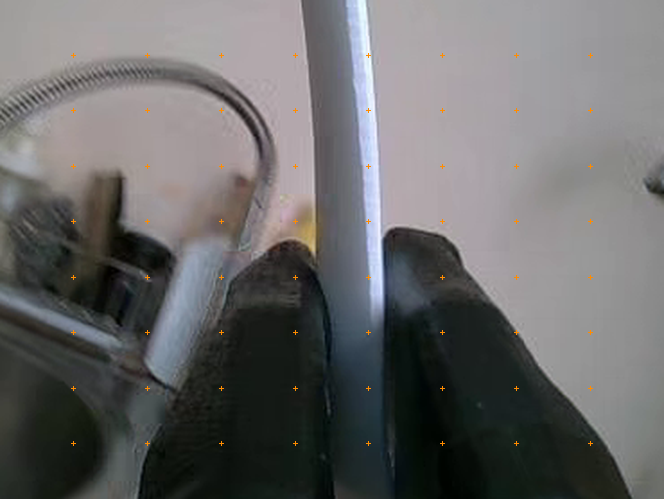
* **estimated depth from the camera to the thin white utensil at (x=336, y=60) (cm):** 8.2
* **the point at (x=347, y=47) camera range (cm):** 8.1
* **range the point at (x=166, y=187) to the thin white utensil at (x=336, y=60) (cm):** 58.5
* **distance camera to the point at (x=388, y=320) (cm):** 7.8
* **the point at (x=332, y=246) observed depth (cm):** 8.2
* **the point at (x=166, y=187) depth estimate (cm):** 64.6
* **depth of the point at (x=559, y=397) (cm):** 6.6
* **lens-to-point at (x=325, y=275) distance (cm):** 8.3
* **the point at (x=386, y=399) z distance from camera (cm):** 7.9
